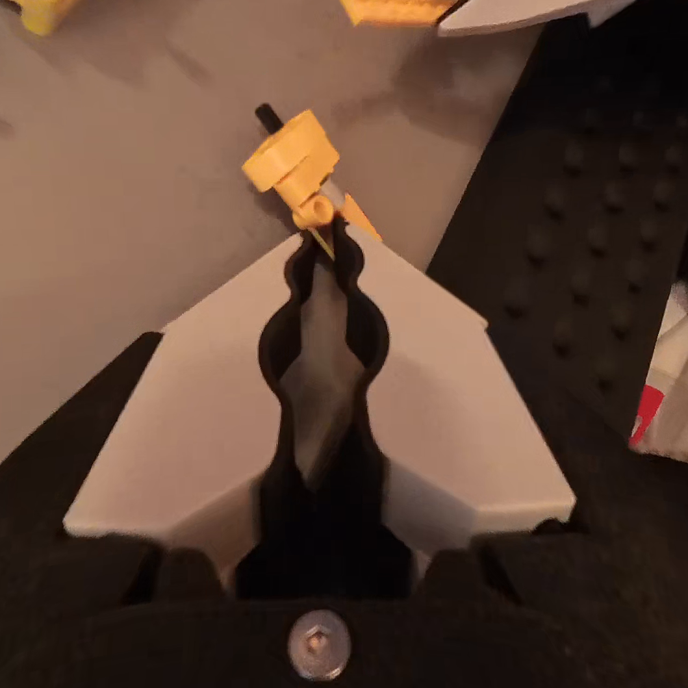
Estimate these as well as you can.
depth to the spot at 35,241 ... 11.5 centimetres
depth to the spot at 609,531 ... 6.8 centimetres
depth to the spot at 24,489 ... 7.0 centimetres
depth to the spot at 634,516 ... 6.9 centimetres
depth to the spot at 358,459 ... 15.5 centimetres
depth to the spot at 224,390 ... 8.4 centimetres
